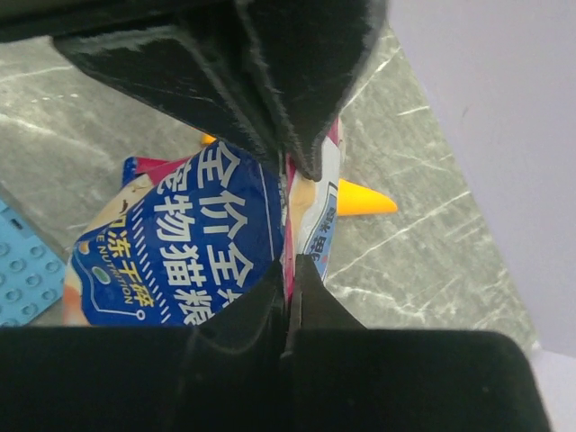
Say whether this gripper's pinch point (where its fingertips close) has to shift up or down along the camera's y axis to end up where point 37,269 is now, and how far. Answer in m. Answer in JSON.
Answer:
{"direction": "down", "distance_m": 0.024}

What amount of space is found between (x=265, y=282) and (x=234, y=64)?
6.2 cm

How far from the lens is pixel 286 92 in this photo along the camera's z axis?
0.241ft

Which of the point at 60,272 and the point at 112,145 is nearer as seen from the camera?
the point at 60,272

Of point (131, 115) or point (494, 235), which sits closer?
point (131, 115)

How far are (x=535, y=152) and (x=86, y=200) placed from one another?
522 millimetres

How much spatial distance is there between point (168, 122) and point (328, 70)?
1.118 ft

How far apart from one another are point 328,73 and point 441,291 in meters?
0.559

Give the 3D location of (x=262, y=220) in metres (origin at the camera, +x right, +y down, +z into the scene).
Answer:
(-0.009, 0.001, 0.149)

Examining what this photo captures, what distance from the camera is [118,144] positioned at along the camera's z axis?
358mm

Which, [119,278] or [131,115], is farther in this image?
[131,115]

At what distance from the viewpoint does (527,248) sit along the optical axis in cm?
59.1

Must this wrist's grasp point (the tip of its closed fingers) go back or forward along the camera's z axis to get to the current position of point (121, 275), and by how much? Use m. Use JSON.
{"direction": "forward", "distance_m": 0.046}

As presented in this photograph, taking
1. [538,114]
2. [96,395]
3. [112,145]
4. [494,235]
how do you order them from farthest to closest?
[494,235] > [538,114] > [112,145] > [96,395]

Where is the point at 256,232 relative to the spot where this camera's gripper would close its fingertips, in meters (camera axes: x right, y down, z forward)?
(-0.015, -0.012, 0.002)

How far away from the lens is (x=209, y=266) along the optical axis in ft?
0.543

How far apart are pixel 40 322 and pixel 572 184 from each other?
1.975 ft

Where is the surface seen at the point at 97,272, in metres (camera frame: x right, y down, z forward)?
(-0.098, 0.029, 0.206)

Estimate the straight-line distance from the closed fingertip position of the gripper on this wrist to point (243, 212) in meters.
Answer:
0.028

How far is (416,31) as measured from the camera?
500 mm

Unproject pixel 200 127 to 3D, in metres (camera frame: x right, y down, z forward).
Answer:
(-0.020, -0.020, 0.089)

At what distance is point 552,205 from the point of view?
51.7 cm

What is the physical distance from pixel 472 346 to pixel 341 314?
0.057 m

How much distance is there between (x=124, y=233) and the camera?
0.188 m

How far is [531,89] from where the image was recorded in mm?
445

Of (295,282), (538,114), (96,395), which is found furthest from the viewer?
(538,114)

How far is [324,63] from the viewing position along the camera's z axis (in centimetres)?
6.5
